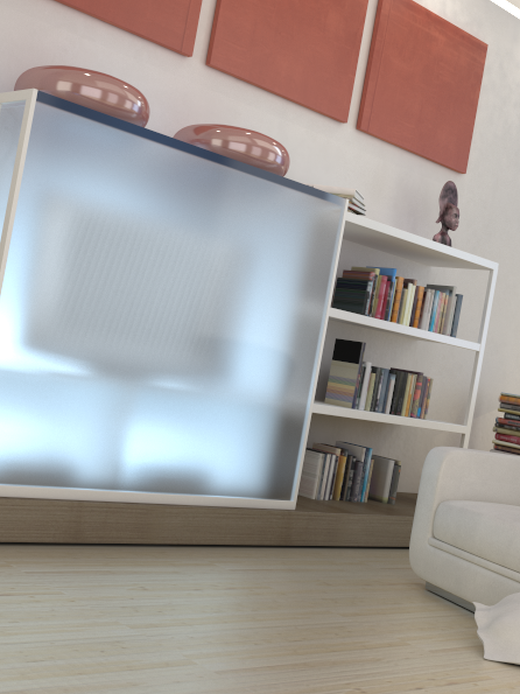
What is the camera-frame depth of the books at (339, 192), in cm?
517.2
